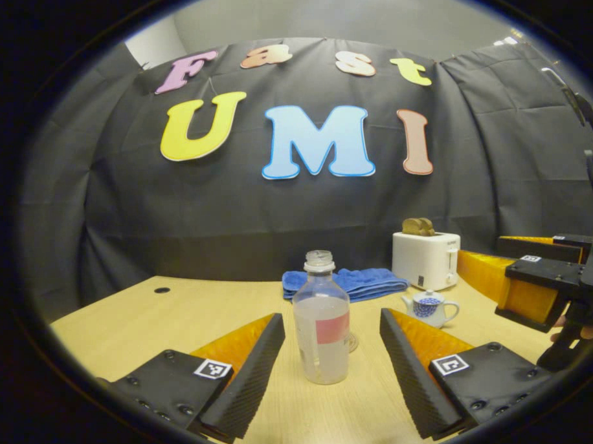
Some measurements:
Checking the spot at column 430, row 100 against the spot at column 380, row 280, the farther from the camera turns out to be the spot at column 430, row 100.
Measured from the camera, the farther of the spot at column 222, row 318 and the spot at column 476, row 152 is the spot at column 476, row 152.
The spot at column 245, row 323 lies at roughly 16.2 inches from the camera.
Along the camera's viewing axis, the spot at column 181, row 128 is 27.1 inches out.
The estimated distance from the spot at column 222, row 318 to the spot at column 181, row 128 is 31.9 inches.
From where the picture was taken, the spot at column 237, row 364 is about 3.1 inches away.
